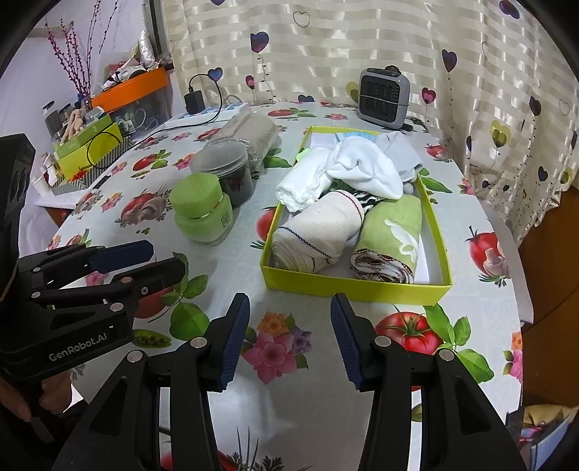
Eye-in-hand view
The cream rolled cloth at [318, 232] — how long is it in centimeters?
Estimated 9 centimetres.
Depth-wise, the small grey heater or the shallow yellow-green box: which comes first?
The shallow yellow-green box is in front.
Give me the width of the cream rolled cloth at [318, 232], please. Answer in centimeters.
That'd be about 5 centimetres.
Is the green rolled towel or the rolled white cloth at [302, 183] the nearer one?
The green rolled towel is closest.
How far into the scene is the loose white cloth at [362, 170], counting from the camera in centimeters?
It's about 18 centimetres away.
